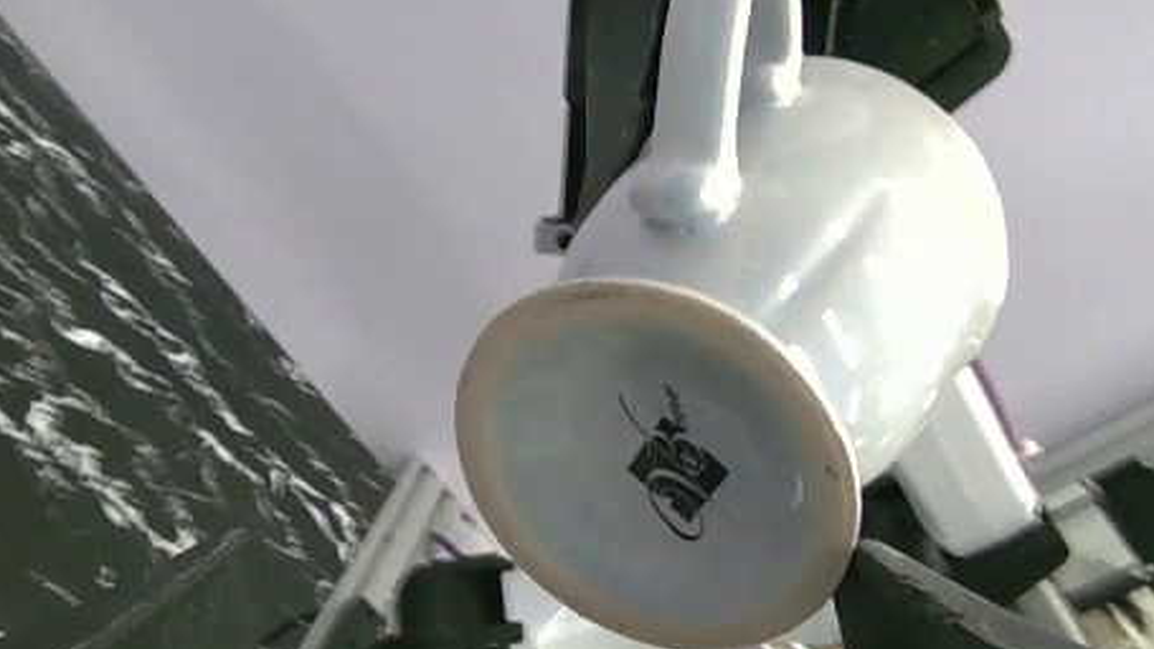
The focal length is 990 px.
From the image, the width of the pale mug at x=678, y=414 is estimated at 68 mm.
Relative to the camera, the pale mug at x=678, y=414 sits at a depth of 141 mm.
